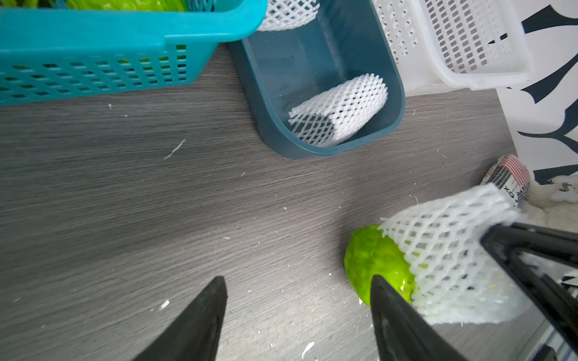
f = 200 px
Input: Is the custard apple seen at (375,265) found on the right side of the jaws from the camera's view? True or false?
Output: True.
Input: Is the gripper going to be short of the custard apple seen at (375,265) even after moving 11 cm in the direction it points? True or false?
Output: False.
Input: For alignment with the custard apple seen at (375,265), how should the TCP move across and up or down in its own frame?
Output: Right 7.0 cm / down 5.7 cm.
